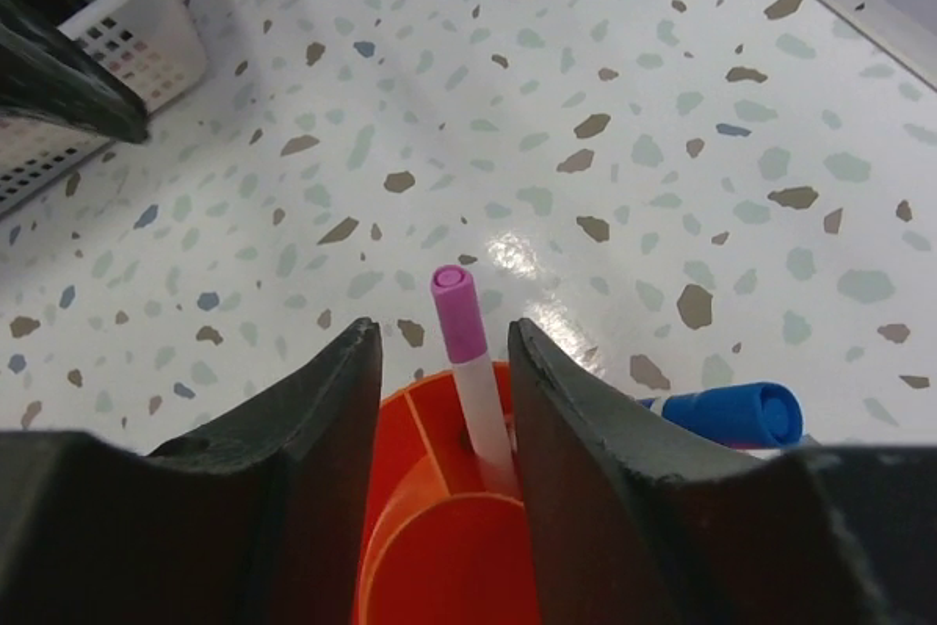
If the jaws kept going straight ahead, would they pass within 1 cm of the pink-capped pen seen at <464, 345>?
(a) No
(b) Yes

a

